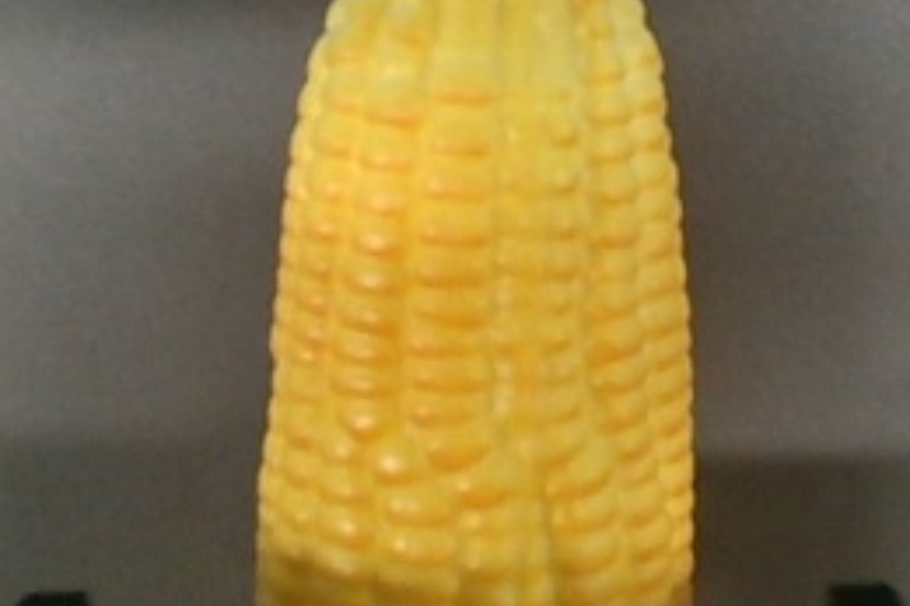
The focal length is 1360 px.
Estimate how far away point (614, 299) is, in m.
0.132
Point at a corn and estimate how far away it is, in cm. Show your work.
Location: (481, 331)
Edges: (274, 318), (691, 327)
Span in pixels = √((691 − 274)² + (327 − 318)²) = 417 px
Physical span ≈ 4.3 cm
Distance from the camera = focal length × physical span ÷ span in pixels = 1360 × 4.3 ÷ 417 = 14.0 cm
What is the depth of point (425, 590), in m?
0.130
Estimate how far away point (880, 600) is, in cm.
14.3
